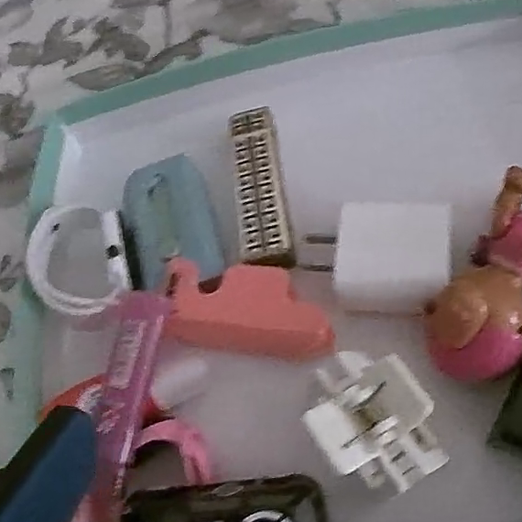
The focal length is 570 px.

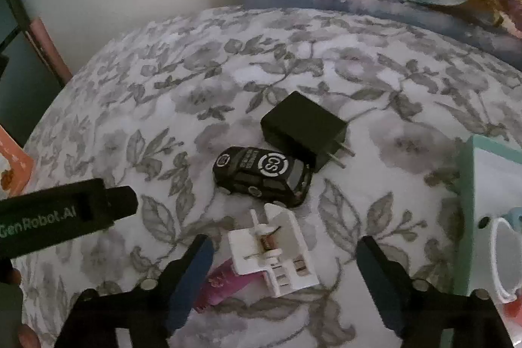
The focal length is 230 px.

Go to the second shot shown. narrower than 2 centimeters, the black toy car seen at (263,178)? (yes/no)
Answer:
No
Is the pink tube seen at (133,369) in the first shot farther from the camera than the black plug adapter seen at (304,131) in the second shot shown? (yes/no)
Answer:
Yes
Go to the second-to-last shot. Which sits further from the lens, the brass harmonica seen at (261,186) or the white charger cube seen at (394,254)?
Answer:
The brass harmonica
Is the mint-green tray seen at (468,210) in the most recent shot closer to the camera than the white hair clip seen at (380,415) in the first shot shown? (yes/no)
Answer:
Yes
